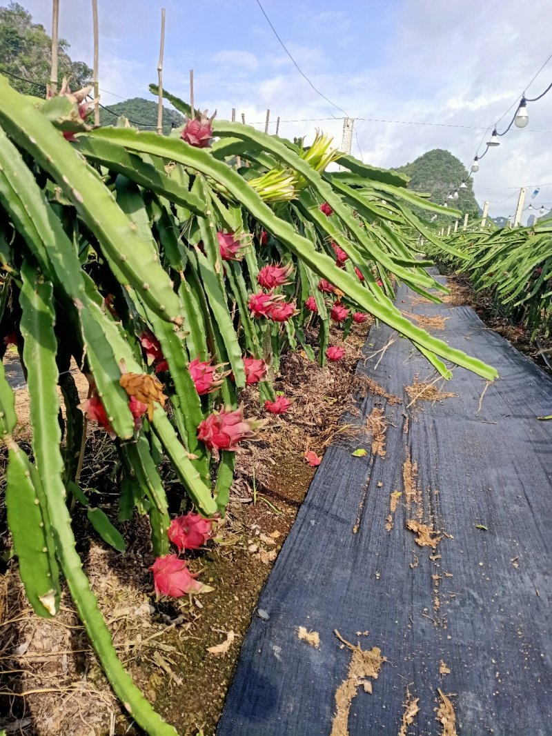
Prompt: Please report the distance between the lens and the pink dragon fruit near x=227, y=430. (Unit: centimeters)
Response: 101

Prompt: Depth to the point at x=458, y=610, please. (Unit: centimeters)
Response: 119

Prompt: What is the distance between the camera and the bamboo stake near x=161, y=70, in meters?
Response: 2.42

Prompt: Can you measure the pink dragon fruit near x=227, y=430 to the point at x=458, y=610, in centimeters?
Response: 68

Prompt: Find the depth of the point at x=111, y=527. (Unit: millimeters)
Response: 989

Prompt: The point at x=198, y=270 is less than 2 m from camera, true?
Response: Yes

